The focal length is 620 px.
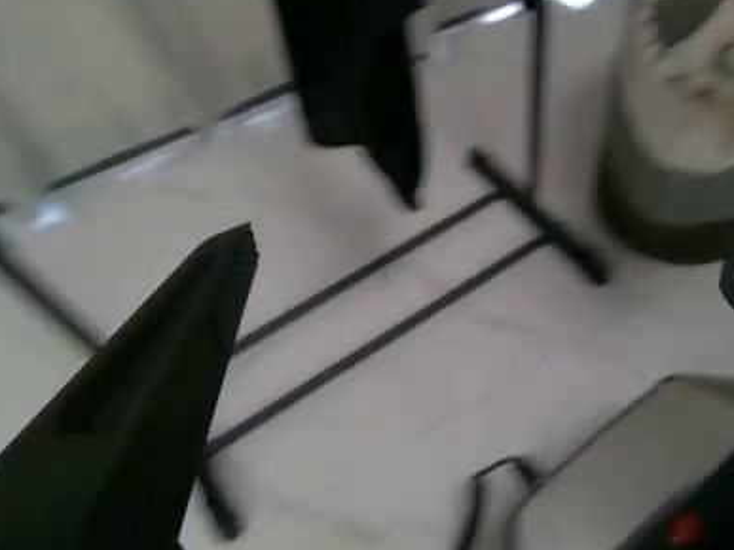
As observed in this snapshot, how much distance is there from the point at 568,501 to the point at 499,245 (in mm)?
590

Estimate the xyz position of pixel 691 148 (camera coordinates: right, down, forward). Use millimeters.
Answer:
(405, -157, 722)

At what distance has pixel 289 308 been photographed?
112.7 centimetres

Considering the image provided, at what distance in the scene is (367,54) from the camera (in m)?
0.579

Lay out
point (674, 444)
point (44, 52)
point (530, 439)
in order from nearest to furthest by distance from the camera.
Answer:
point (674, 444)
point (530, 439)
point (44, 52)

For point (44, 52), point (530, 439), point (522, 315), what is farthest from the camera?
point (44, 52)

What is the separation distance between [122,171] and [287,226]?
0.439 m

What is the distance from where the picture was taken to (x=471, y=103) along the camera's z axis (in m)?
1.372

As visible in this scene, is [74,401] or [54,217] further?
[54,217]

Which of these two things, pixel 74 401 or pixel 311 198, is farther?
pixel 311 198

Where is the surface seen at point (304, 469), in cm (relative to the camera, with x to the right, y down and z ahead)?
(-8.9, 28.9, 94.3)

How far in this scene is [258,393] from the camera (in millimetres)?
1037

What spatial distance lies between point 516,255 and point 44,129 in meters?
1.002

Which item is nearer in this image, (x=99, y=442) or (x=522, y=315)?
(x=99, y=442)

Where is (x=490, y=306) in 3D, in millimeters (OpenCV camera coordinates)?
(215, 54, 1049)

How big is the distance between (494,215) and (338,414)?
47.4 centimetres

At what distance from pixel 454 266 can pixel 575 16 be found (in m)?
0.846

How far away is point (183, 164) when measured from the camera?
1.417 m

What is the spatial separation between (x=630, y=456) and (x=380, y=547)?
39.4 cm

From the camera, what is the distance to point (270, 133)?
142.5 centimetres

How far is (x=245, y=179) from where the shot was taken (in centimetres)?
134.8

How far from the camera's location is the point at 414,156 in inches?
28.21

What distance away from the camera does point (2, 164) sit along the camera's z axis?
4.262 feet
